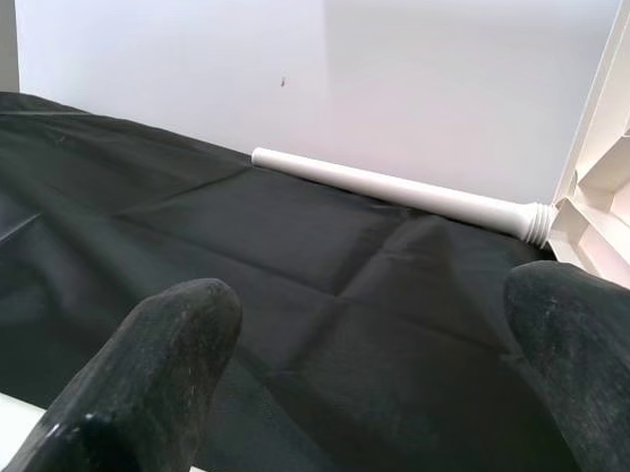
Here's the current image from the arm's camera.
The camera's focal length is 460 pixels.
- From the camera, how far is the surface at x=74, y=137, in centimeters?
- 57.8 cm.
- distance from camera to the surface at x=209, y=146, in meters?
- 0.634 m.
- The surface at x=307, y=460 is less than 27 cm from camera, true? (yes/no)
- Yes.
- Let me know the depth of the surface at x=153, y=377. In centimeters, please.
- 6.4 cm.
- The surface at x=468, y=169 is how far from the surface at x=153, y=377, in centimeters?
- 58.0 cm.
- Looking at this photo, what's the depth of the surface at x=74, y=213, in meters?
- 0.331 m.
